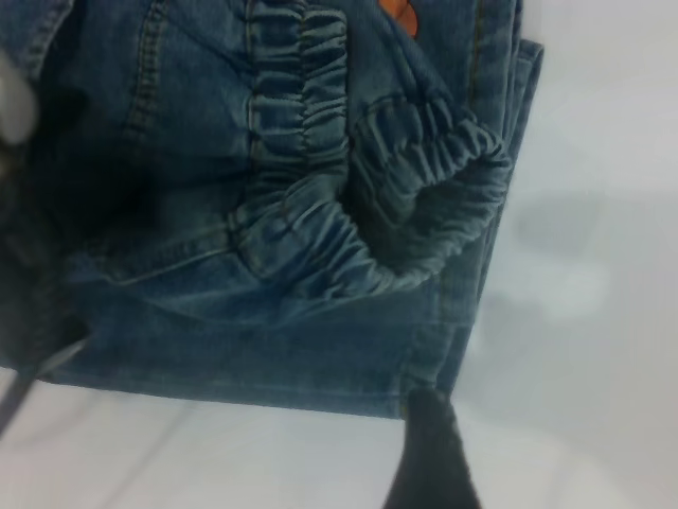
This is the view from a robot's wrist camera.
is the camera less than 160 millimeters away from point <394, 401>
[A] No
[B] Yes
A
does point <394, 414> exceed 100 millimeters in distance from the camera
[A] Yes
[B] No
A
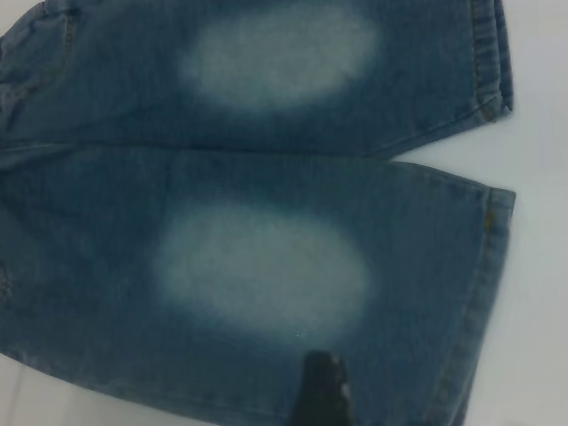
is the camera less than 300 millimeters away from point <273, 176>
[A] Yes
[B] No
B
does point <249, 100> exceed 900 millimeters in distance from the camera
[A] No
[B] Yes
A
